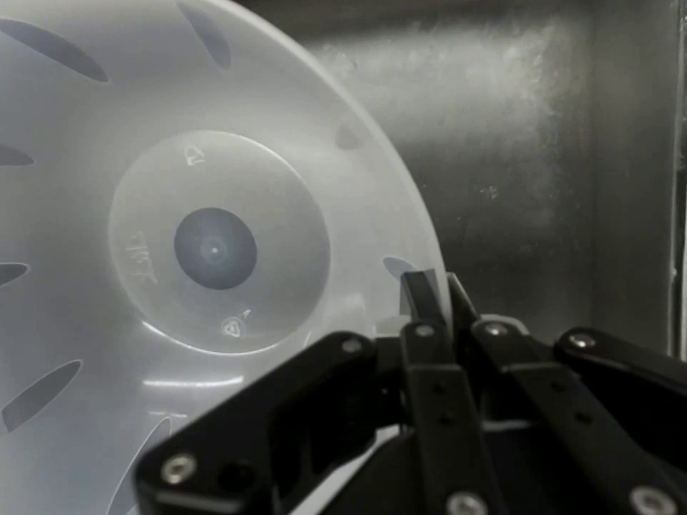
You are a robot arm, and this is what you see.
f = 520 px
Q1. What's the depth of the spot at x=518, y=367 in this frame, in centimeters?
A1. 10.5 centimeters or so.

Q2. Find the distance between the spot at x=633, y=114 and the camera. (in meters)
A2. Estimated at 0.245 meters.

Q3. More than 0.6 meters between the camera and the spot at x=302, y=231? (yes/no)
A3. no

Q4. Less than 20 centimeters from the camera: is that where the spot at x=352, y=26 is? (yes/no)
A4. no

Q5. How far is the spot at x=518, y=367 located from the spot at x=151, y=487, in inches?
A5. roughly 2.8 inches

